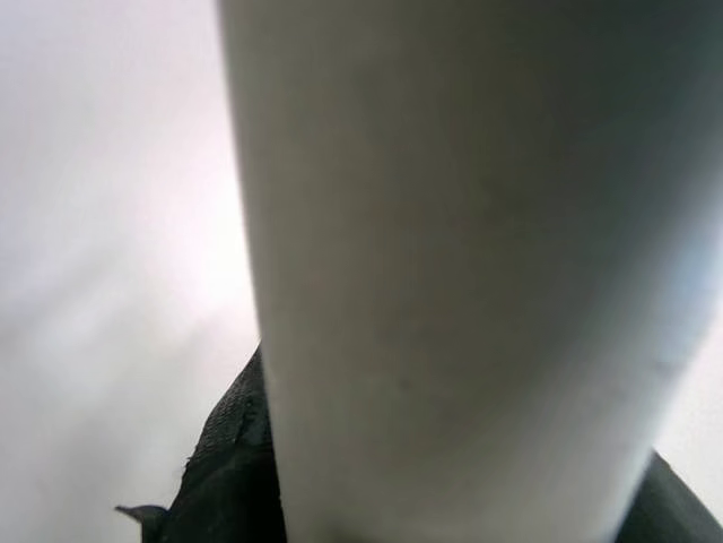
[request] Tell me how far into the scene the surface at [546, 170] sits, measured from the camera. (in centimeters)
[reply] 7.0 centimeters, roughly.
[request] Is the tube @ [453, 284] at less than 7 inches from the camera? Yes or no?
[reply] Yes.
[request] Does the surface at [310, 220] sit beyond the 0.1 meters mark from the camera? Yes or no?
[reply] No.
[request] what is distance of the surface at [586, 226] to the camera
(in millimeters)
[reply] Roughly 74 millimeters from the viewpoint.
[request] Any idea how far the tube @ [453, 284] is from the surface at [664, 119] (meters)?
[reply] 0.050 meters or so.
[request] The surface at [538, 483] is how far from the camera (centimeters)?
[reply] The surface at [538, 483] sits about 6.7 centimeters away.
